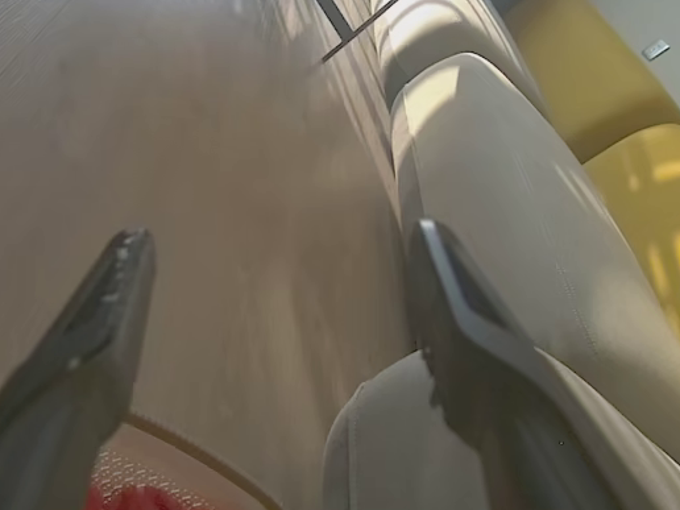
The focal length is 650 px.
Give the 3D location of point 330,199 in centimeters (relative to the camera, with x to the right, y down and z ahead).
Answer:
(-2.3, -11.8, 133.3)

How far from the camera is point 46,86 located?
2.807 ft

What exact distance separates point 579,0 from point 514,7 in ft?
1.174

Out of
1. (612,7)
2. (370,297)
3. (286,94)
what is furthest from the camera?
(612,7)

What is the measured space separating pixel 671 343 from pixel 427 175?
0.576 metres

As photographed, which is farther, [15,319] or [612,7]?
[612,7]

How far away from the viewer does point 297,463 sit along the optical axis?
2.871ft

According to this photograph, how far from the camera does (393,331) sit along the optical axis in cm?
125.2

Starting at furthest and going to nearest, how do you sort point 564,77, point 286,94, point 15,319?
point 564,77 → point 286,94 → point 15,319

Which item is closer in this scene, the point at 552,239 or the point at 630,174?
the point at 552,239

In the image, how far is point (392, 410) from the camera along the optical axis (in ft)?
2.544

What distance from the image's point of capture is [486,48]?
1913 millimetres

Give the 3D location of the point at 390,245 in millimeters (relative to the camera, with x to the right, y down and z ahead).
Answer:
(108, -25, 1436)

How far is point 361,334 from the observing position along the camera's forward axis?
1.157 metres

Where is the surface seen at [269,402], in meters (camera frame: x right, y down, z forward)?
(-0.096, 0.193, 0.890)

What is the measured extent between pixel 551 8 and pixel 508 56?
0.898m

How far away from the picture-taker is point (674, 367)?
3.603ft

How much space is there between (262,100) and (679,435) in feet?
3.097

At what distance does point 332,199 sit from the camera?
1.342 meters

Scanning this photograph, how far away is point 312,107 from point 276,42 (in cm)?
20.6

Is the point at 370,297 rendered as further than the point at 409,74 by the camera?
No

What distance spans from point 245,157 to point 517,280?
521 millimetres

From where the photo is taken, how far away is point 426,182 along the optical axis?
1.451m
